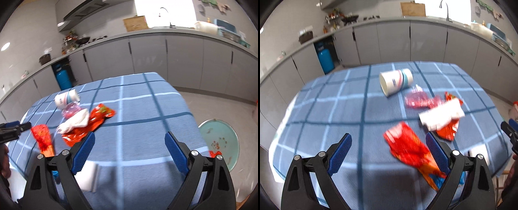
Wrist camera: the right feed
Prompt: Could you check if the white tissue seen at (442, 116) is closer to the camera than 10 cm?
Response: No

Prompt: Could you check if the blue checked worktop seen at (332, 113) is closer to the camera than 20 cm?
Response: No

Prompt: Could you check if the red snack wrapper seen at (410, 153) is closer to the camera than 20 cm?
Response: Yes

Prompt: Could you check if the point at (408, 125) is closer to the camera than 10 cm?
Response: No

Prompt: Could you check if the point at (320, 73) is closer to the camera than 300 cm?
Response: Yes

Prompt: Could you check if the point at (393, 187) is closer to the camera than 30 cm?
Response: Yes

